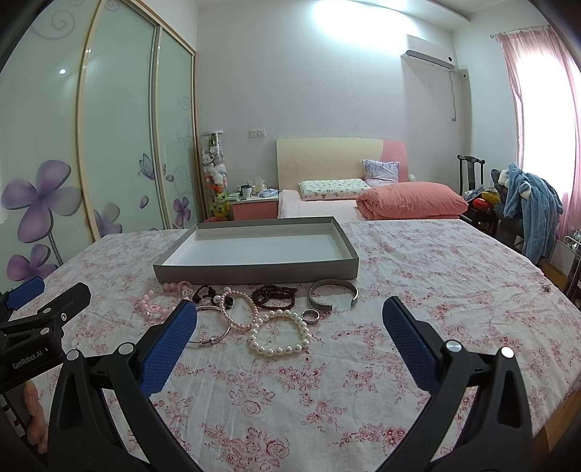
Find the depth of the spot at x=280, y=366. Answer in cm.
18.7

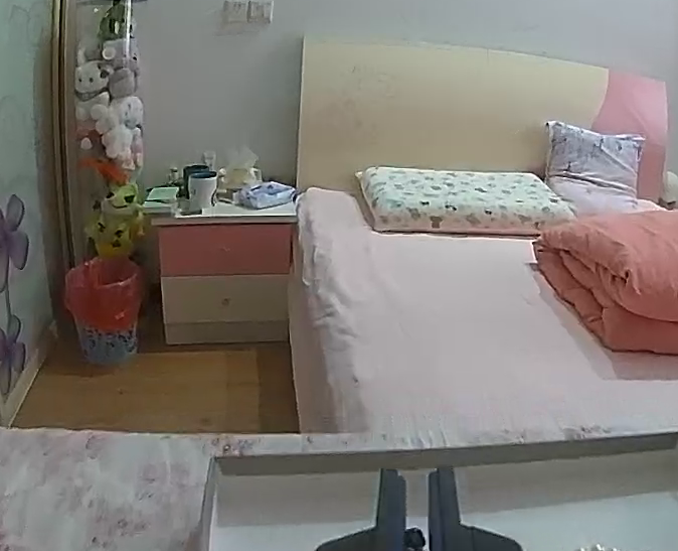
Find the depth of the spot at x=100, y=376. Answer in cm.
185.7

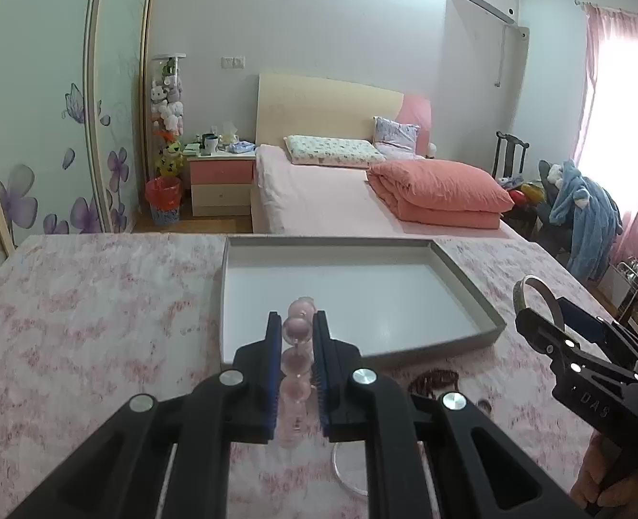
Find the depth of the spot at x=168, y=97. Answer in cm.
157.4

